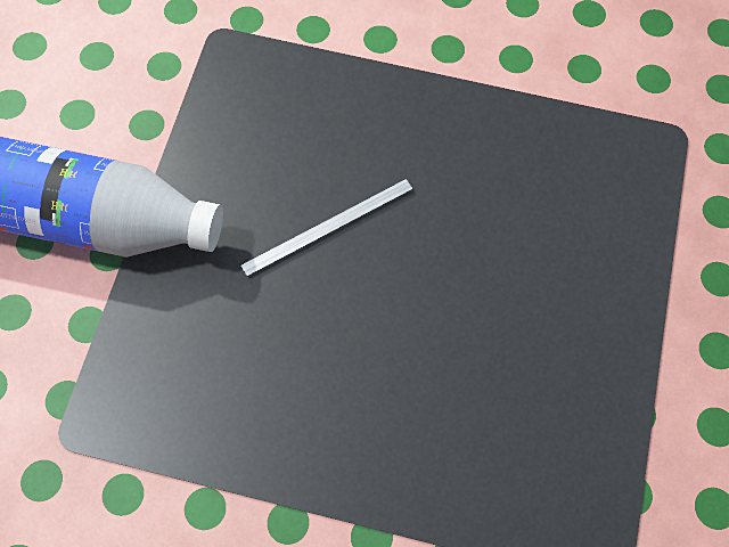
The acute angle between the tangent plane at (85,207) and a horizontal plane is 31 deg.
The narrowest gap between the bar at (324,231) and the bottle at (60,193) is 2.0 centimeters.
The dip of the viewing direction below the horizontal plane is 67 deg.
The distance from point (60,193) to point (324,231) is 16.4 centimeters.
